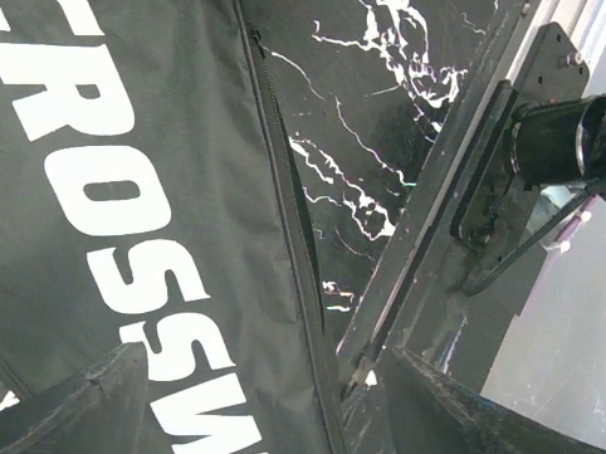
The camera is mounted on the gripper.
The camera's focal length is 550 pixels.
- Suppose the bag seen at <39, 122> gets bumped leftward in the photo. Does that move it toward the centre? Return JSON.
- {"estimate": "no"}
- Which half of the frame is the worse place to drop a tool that must not touch the white lettering seen at <83, 166>, right or left? Return JSON.
- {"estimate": "left"}
